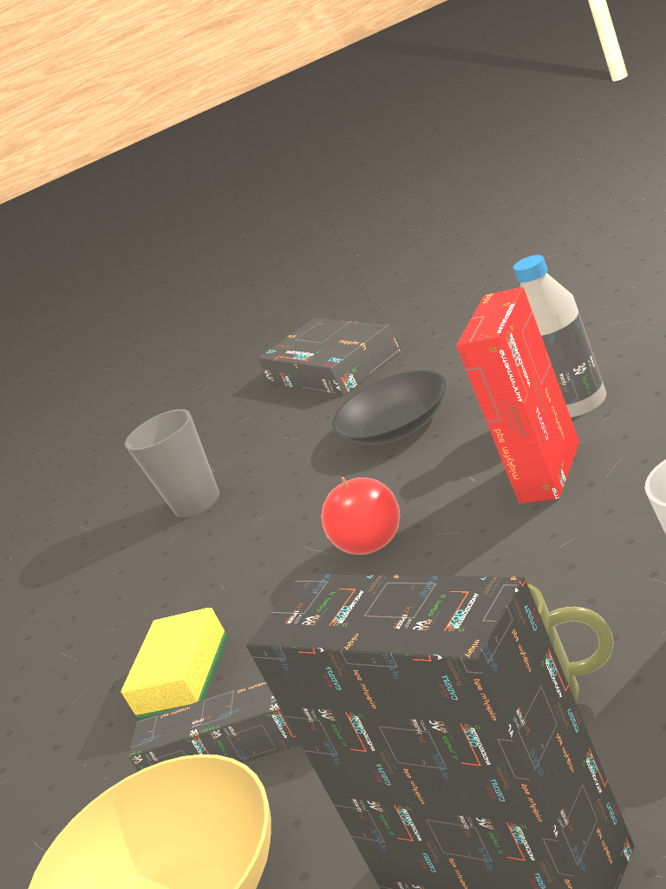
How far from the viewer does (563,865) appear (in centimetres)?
66.5

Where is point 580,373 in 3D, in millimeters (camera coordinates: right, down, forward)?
(241, -69, 1178)

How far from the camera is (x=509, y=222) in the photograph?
5.730 ft

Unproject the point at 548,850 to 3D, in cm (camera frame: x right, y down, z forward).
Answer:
(11.8, 22.2, 66.3)

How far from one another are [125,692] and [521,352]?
45.0 cm

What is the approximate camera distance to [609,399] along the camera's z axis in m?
1.200

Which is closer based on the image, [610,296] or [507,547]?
[507,547]

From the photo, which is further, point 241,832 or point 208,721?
point 208,721

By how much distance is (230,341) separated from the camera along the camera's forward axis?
5.873ft

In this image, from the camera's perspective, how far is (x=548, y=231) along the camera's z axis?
1.656 m

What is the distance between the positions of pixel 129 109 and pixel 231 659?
2.835 m

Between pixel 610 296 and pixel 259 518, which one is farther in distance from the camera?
pixel 610 296

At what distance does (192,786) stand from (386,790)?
0.236 m

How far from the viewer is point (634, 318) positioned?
1329 mm

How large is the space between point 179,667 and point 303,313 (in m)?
0.833

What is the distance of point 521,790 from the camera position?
0.643m

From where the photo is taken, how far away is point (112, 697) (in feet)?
3.608
